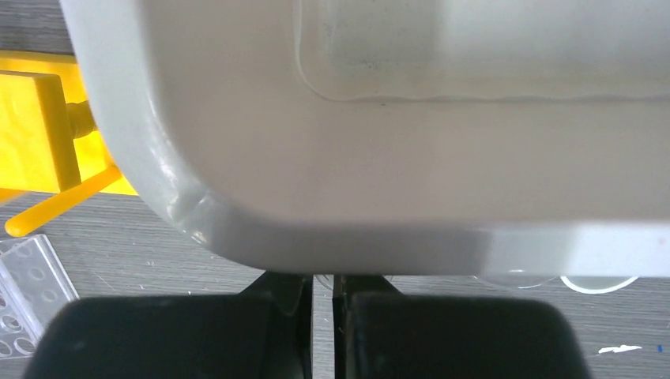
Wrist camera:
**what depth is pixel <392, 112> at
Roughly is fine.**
About 158 mm

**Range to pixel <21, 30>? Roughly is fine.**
About 182 mm

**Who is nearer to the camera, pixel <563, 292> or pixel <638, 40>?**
Pixel <638, 40>

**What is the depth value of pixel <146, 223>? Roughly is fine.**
About 224 mm

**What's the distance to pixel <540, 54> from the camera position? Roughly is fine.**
About 173 mm

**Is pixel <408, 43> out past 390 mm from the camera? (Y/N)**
N

